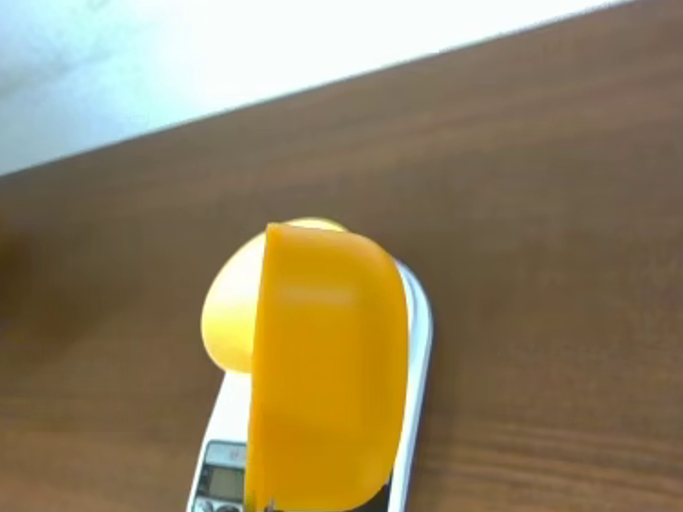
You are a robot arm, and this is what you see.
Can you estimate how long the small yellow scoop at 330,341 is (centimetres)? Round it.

Roughly 5 cm.

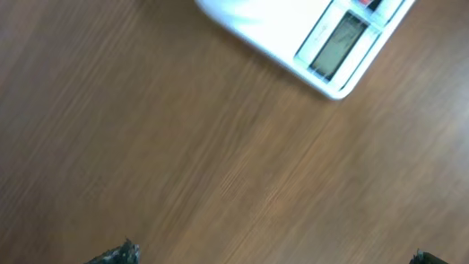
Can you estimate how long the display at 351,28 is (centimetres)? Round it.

Roughly 6 cm.

